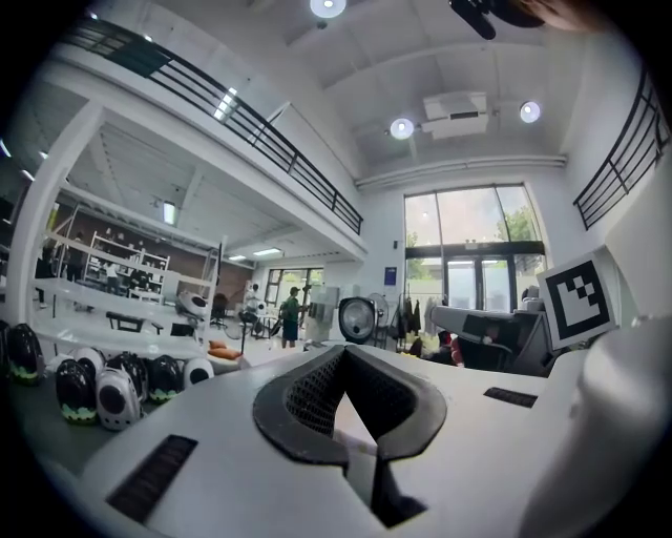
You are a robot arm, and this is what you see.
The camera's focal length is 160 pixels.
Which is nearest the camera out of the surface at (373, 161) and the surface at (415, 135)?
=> The nearer to the camera, of the surface at (373, 161) and the surface at (415, 135), is the surface at (415, 135).
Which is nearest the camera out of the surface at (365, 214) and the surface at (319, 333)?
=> The nearer to the camera, of the surface at (365, 214) and the surface at (319, 333), is the surface at (319, 333).
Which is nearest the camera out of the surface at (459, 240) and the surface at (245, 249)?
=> The nearer to the camera, of the surface at (459, 240) and the surface at (245, 249), is the surface at (459, 240).
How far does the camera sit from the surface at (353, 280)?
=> Measured from the camera, the surface at (353, 280) is 4.40 metres away.
